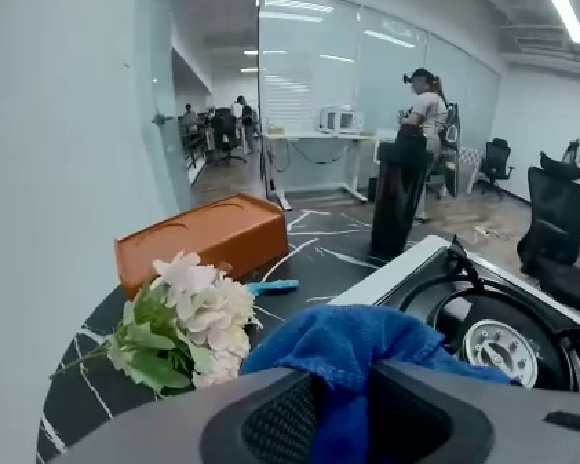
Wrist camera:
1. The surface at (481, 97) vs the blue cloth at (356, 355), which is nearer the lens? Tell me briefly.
The blue cloth at (356, 355), it seems.
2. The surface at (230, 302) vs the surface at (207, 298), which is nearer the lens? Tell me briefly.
The surface at (207, 298), it seems.
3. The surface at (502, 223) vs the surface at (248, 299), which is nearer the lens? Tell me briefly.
The surface at (248, 299), it seems.
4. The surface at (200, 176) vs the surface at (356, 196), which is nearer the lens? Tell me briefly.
The surface at (356, 196), it seems.
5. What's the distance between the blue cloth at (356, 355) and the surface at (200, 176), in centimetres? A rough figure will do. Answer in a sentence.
I'd say 409 cm.
